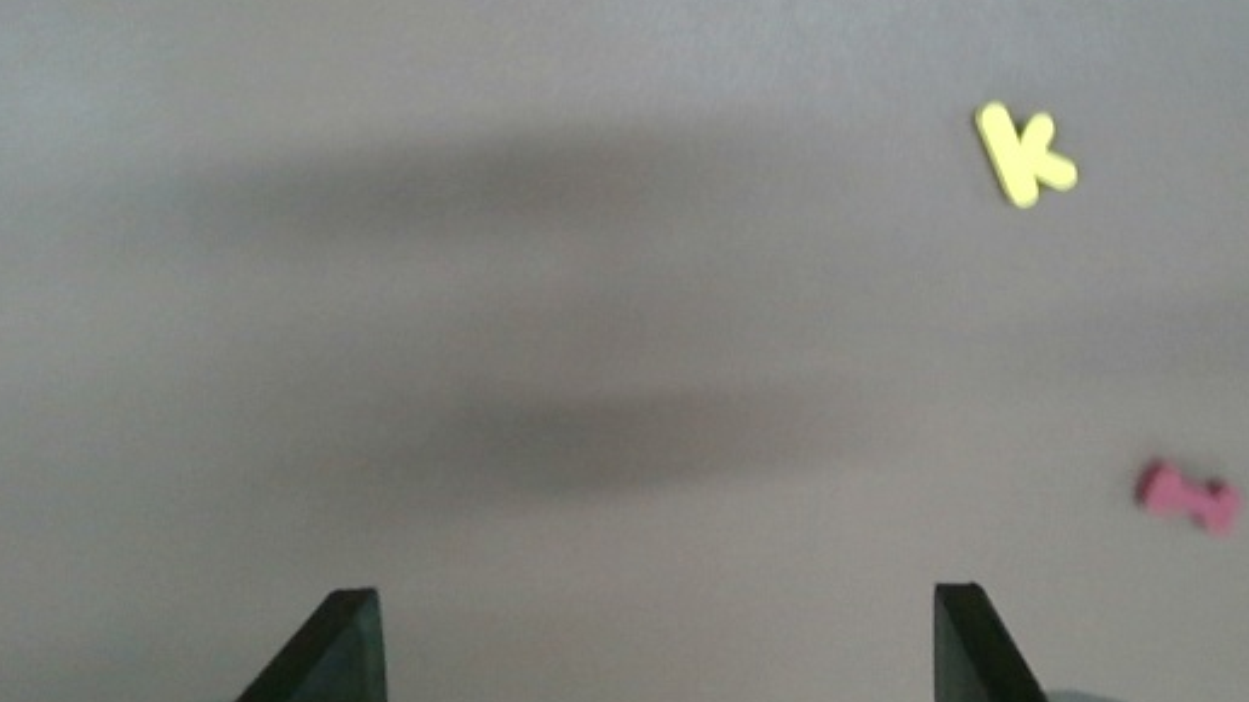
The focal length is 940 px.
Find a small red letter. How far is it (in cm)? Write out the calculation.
Position in the image: (1189, 497)
Edges: (1138, 479), (1236, 514)
Span in the image = sqrt((1236 - 1138)^2 + (514 - 479)^2) = 104 px
Physical span ≈ 3.5 cm
Depth = focal length * physical span / span in the image = 940 * 3.5 / 104 = 31.6 cm
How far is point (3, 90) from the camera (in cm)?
28.7
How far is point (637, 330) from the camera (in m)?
0.308
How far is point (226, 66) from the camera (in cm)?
28.8
